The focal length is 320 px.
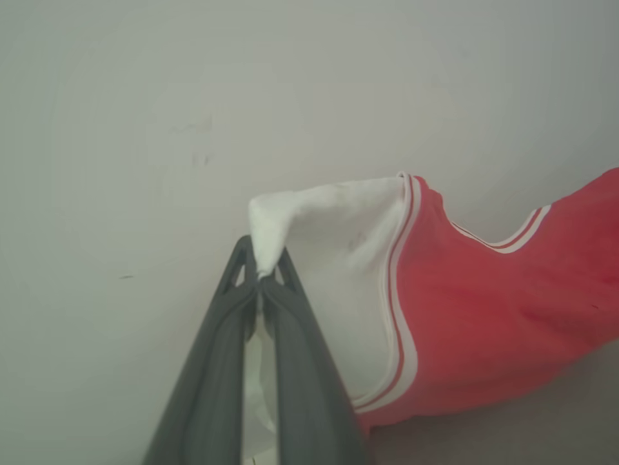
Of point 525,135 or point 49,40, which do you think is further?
point 525,135

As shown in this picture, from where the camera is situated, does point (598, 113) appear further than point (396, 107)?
Yes

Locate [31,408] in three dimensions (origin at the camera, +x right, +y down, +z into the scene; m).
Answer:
(-0.338, 0.217, 0.339)

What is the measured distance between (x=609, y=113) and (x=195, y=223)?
526mm

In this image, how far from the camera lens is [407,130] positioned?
34.6 centimetres

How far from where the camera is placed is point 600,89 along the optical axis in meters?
0.401

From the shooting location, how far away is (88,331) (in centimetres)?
32.3

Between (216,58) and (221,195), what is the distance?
0.413 ft

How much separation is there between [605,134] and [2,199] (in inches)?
27.37

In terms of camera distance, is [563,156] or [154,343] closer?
[154,343]

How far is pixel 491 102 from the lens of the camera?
1.188 ft

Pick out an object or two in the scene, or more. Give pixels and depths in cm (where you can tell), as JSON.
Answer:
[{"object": "pale wall", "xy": [53, 128], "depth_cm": 24.5}, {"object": "garment", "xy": [505, 303]}]

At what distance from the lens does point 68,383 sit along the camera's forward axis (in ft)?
1.116

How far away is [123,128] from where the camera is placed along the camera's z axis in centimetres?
26.3

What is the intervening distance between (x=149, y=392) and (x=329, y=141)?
0.371 m

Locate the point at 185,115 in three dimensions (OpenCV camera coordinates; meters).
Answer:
(-0.114, -0.108, 0.275)

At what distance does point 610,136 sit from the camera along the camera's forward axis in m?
0.434

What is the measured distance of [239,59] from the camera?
0.272 m
